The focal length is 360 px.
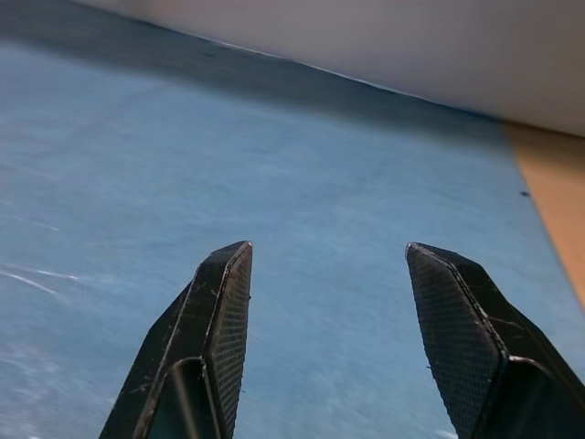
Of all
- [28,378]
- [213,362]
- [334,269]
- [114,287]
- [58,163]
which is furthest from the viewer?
[58,163]

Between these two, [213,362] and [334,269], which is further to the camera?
[334,269]

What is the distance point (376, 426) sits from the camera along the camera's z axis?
148mm

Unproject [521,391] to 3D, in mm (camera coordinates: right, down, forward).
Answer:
(39, 29, 61)

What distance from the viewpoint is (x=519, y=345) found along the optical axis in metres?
0.062

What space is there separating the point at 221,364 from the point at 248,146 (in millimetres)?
266

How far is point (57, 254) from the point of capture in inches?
7.72

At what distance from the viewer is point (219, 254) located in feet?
0.293

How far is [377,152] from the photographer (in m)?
0.340

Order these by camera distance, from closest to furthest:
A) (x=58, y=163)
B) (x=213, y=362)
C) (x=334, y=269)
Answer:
1. (x=213, y=362)
2. (x=334, y=269)
3. (x=58, y=163)

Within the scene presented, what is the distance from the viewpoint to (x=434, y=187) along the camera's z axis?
30.4 centimetres

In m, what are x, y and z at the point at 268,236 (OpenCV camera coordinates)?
(-0.014, 0.009, 0.230)

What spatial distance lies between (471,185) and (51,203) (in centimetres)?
32.4

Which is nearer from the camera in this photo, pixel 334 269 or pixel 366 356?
pixel 366 356

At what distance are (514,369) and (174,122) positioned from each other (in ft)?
1.094

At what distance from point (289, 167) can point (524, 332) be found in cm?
24.7

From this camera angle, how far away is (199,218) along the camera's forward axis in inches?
9.28

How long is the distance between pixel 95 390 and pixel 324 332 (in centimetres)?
10.3

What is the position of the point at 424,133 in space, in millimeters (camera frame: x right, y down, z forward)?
(145, -96, 388)

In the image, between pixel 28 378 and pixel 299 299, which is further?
pixel 299 299

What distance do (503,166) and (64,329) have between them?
0.378 meters

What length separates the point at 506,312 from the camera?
0.226 feet

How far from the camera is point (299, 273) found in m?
0.209
